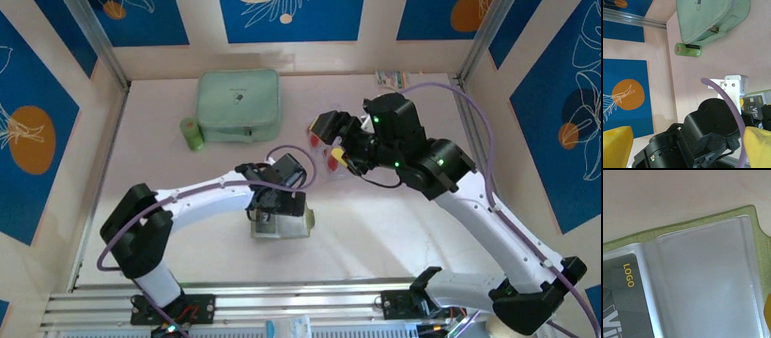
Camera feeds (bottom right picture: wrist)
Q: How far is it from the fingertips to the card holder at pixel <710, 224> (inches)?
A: 2.8 in.
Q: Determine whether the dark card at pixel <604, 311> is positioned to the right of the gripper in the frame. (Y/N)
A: N.
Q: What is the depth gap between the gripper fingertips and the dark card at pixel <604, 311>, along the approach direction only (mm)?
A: 23 mm.
